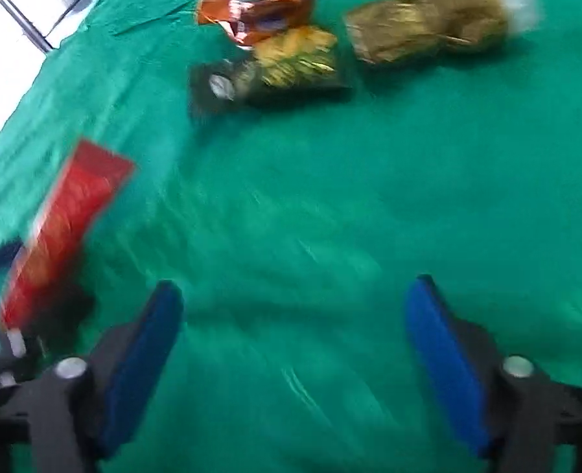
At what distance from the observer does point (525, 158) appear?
0.129 metres

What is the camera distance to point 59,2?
222.0 cm

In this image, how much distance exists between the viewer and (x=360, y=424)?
0.113 m

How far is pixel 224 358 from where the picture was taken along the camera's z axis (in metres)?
0.140

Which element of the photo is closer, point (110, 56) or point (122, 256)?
point (122, 256)

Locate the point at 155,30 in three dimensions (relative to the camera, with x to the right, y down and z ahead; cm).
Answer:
(-11.8, -17.5, 29.6)

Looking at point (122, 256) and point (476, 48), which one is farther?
point (122, 256)

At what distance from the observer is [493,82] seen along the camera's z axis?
5.87 inches

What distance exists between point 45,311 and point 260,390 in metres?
0.112

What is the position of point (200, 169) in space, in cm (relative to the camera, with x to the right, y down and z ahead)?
(-4.5, -3.3, 19.2)

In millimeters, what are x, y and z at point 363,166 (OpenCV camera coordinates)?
(29, -28, 156)

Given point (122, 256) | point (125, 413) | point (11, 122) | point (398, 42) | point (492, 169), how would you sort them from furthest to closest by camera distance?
point (11, 122) > point (122, 256) > point (398, 42) > point (492, 169) > point (125, 413)

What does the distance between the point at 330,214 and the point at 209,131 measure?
0.295ft

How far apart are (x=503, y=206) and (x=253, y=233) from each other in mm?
97

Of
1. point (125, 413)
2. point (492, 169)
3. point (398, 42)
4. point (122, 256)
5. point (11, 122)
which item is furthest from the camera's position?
point (11, 122)

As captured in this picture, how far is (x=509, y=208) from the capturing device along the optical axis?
125 millimetres

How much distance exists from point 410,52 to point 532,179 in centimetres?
7.8

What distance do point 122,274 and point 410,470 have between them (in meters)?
0.148

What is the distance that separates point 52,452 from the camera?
5.3 centimetres

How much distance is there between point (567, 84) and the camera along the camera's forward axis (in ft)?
0.437

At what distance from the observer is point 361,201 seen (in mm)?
149

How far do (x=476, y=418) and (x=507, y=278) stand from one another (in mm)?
61

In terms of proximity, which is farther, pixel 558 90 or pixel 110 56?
pixel 110 56
